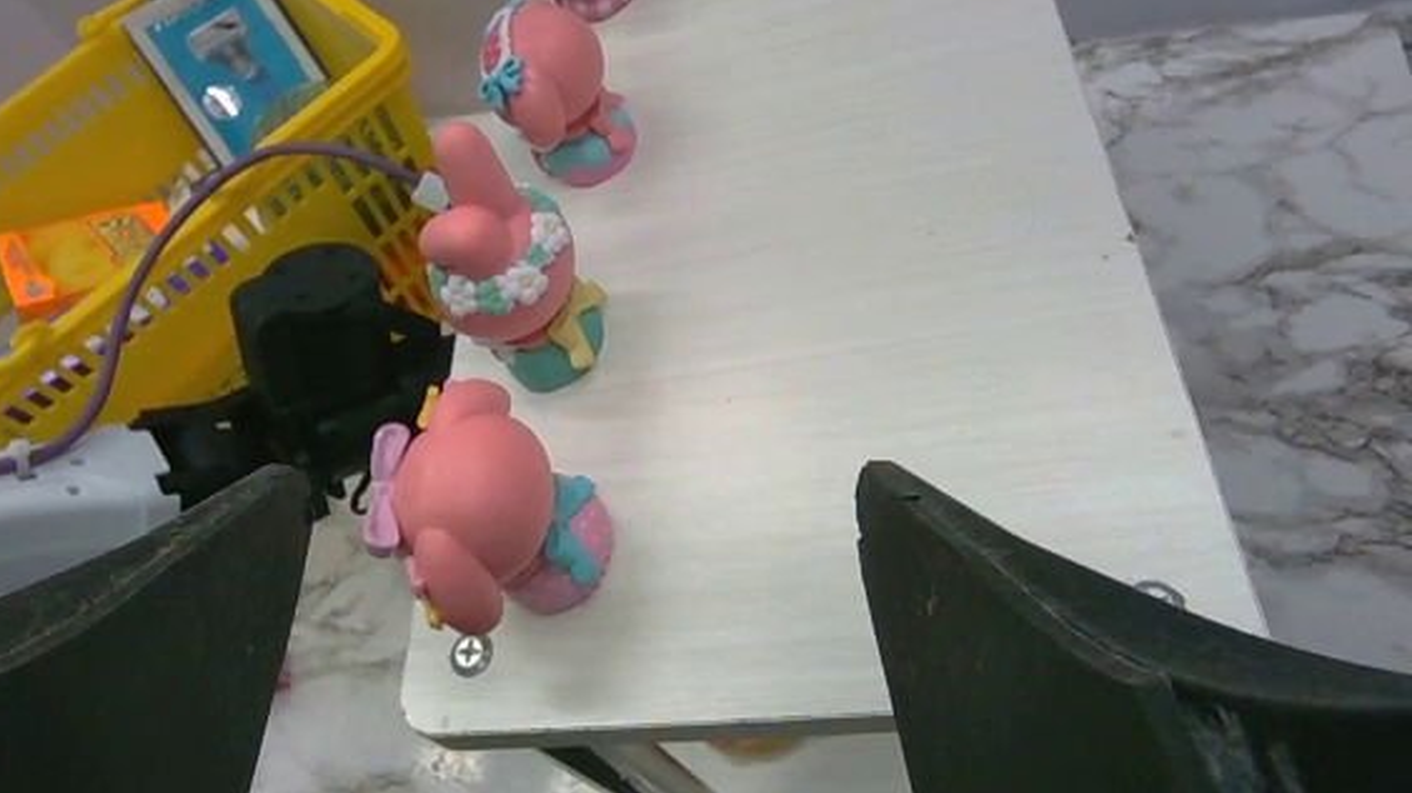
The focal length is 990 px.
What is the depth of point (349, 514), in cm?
74.3
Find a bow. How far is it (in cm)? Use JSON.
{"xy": [391, 441], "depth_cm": 22.7}
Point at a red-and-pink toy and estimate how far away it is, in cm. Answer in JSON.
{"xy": [486, 524], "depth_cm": 21.5}
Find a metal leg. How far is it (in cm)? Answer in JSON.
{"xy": [637, 774], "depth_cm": 33.9}
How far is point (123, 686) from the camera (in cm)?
9.4
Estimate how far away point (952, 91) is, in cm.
30.5
